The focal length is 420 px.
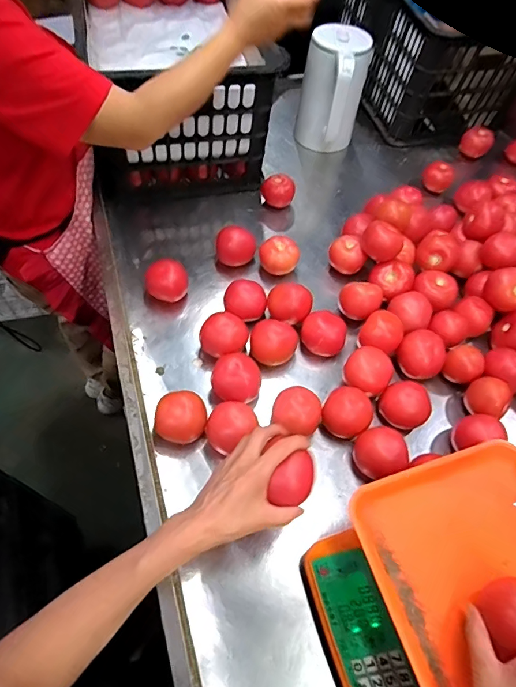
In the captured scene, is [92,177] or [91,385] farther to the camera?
[91,385]

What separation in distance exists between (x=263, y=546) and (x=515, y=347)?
50.7 cm

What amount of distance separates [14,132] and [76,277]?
0.314 m

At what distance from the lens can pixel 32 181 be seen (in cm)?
69.2

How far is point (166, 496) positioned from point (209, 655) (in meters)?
0.185

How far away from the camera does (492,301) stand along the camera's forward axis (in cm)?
71.4

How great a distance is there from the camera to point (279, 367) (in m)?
0.696

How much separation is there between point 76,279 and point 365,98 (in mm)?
860

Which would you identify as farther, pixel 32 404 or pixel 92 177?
pixel 32 404

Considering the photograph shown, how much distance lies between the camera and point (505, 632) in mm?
374

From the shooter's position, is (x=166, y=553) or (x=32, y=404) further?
(x=32, y=404)

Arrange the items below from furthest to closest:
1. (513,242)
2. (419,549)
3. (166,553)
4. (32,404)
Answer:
(32,404), (513,242), (419,549), (166,553)

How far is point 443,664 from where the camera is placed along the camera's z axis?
15.69 inches

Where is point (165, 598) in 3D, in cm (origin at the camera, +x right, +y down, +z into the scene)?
(-10.7, 29.7, 48.8)

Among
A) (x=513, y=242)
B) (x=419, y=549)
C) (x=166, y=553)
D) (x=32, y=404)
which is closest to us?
(x=166, y=553)

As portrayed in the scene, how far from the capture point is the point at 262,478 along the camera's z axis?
42.9 cm

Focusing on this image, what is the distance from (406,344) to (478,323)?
0.145 meters

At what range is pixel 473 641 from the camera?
377 mm

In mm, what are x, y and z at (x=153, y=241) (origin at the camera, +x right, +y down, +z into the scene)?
(-235, -230, 947)

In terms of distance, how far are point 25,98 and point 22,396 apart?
118.3cm

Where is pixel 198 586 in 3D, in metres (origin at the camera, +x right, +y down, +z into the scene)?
(-0.074, 0.300, 0.516)

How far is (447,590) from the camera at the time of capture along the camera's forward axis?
0.441 metres

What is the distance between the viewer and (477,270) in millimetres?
782
